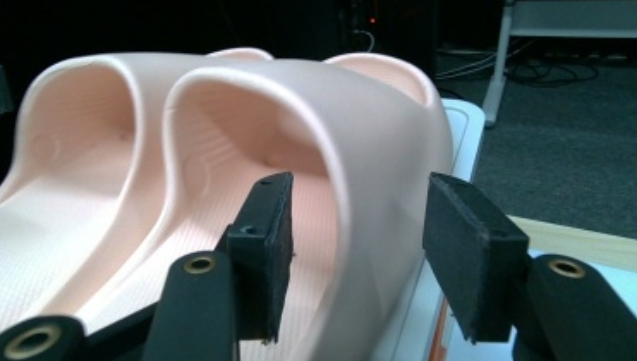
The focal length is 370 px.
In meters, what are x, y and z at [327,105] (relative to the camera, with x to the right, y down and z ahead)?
(0.002, -0.020, 0.102)

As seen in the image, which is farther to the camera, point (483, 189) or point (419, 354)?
point (483, 189)

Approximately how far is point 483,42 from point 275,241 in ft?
7.425

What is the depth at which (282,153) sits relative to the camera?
0.646 feet

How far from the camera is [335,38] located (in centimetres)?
153.1

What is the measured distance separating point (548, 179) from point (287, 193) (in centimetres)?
146.9

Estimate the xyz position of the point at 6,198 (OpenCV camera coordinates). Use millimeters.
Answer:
(-156, 9, 187)

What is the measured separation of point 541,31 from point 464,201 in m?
1.881

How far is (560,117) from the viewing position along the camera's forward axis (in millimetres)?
1538

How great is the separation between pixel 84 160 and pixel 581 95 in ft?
6.434

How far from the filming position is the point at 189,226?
14.9 cm

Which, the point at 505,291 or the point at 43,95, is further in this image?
the point at 43,95

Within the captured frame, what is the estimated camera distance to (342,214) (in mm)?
111

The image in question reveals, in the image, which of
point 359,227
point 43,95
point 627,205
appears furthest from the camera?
point 627,205

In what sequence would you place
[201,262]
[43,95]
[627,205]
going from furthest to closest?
[627,205]
[43,95]
[201,262]

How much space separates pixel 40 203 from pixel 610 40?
2.289m

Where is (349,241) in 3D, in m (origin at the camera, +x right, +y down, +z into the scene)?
(0.009, 0.018, 0.111)

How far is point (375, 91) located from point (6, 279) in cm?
15.9

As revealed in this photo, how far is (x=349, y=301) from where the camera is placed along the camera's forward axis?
113mm

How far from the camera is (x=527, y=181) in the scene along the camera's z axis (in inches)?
51.83

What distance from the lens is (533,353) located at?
0.215 ft

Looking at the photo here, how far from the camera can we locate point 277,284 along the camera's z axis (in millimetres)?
78

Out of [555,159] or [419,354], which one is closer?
[419,354]
